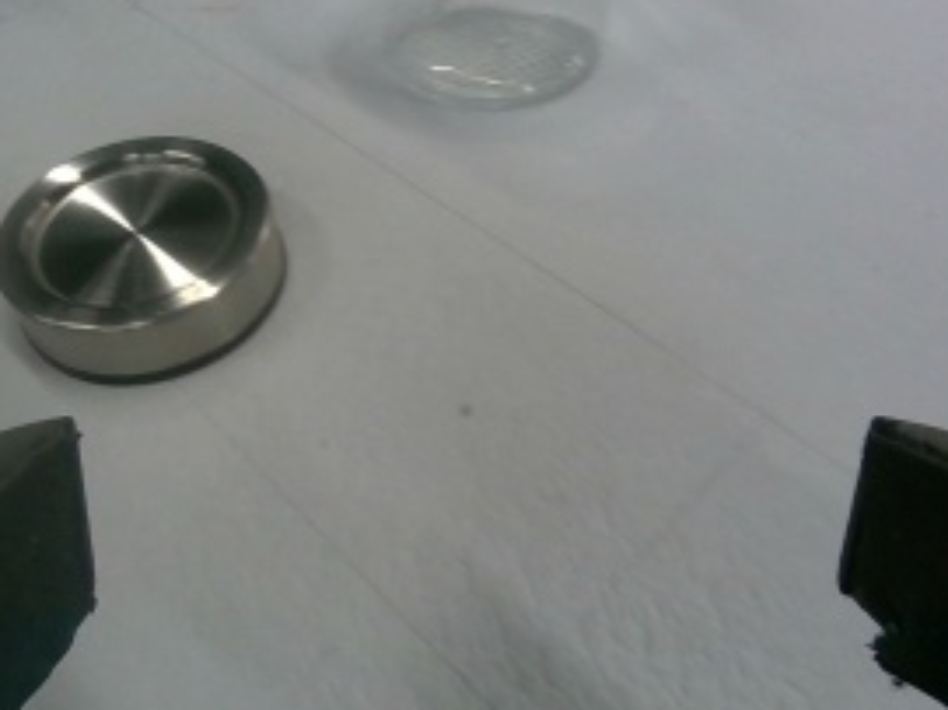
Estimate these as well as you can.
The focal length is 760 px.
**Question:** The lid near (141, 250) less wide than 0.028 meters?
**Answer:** no

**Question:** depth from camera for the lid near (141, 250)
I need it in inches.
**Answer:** 7.5 inches

